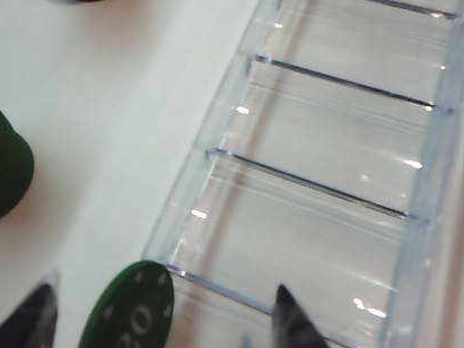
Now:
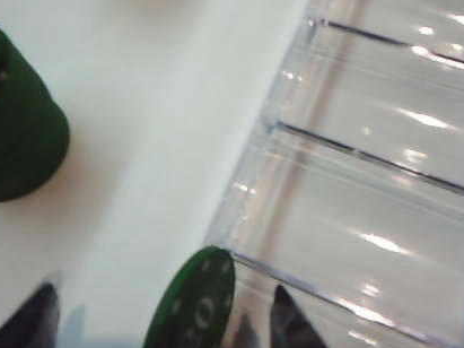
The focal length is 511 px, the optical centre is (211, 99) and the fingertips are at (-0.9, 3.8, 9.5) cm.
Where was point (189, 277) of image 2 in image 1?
[120, 286]
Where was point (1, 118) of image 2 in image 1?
out of view
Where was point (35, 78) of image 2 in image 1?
out of view
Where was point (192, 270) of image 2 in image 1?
[124, 280]
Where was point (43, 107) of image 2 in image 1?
[6, 141]
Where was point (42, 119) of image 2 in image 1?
[4, 151]
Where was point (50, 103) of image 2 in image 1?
[13, 137]
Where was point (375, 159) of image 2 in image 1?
[303, 181]
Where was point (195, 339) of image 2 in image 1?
[133, 343]
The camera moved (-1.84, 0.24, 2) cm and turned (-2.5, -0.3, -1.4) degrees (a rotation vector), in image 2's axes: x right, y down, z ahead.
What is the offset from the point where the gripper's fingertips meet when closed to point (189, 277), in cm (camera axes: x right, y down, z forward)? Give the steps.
Same point in image 1: (120, 286)
Lens distortion: small
Without the rotation = (120, 286) rotated by (2.5, 0.3, 1.4) degrees = (120, 259)
Shift in x = 120 - 189 = -69 px
Pixels from centre = 120 - 211 = -91 px
Depth = (focal length * move right - pixels from centre * move ahead) / shift = (511 * (-1.84) - (-91) * 2) / (-69) = (-940.24 - (-182)) / (-69) = -758.24 / (-69) = 11.0 cm
Right of the camera = (x - centre x) * depth / focal length = (189 - 211) * 11.0 / 511 = -0.5 cm
Down from the camera = (y - centre y) * depth / focal length = (277 - 99) * 11.0 / 511 = 3.8 cm
From the fingertips = (right, down, depth) - fingertips = (-0.5, 3.8, 11.0) - (-0.9, 3.8, 9.5) = (0.4, 0.0, 1.5) cm
Between the fingers? maybe
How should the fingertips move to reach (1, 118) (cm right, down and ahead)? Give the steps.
Same point in image 1: out of view, so can't triangulate
Depth by eye ~ 13.0 cm
Right of the camera = (x - centre x) * depth / focal length = (1 - 211) * 13.0 / 511 = -5.3 cm
Down from the camera = (y - centre y) * depth / focal length = (118 - 99) * 13.0 / 511 = 0.5 cm
From the fingertips = (right, down, depth) - fingertips = (-5.3, 0.5, 13.0) - (-0.9, 3.8, 9.5) = (-4.4, -3.3, 3.5) cm
Between the fingers? no
